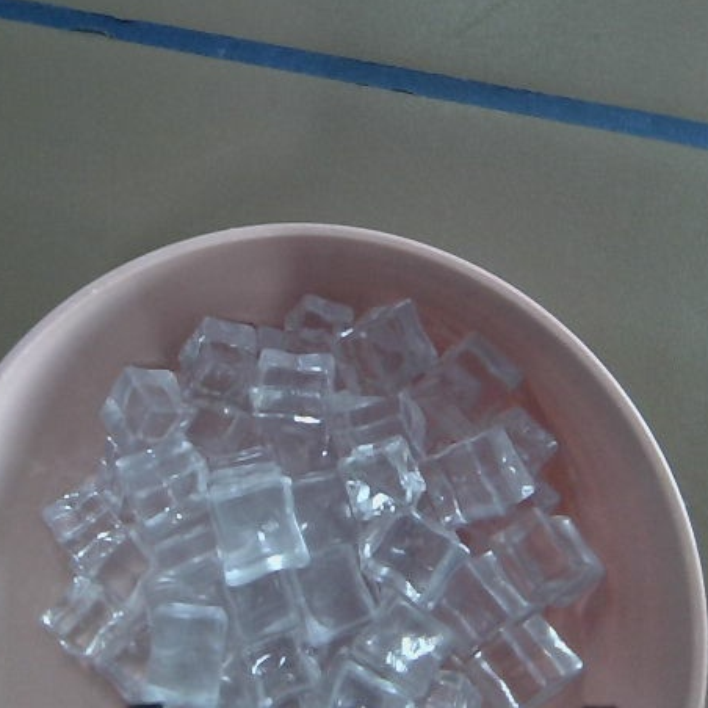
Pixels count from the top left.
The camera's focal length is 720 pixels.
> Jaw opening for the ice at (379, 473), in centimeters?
2.3
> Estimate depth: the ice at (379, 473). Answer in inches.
8.7
